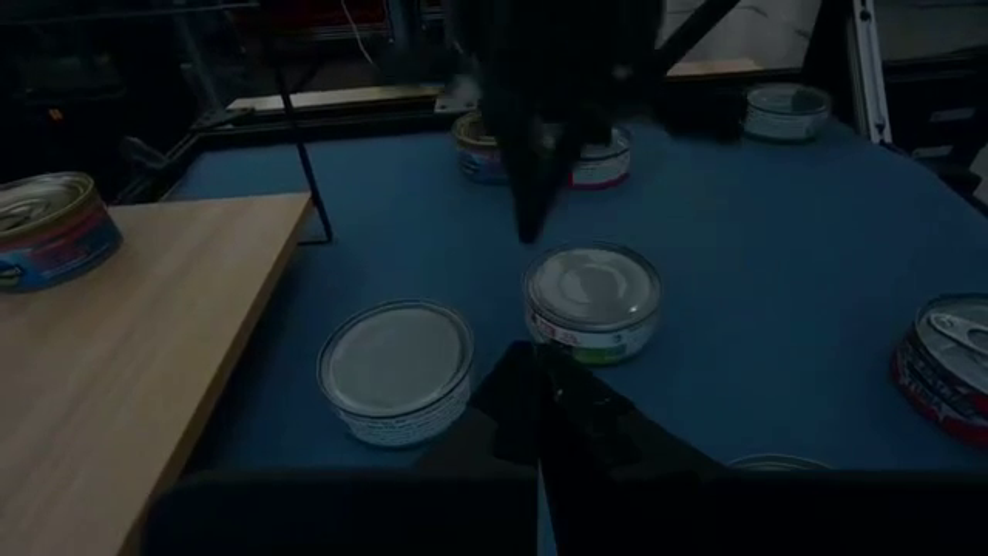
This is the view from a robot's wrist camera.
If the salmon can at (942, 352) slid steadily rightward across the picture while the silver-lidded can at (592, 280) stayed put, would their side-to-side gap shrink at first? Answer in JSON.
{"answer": "no"}
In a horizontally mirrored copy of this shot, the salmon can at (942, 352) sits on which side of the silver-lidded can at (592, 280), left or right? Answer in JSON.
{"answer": "left"}
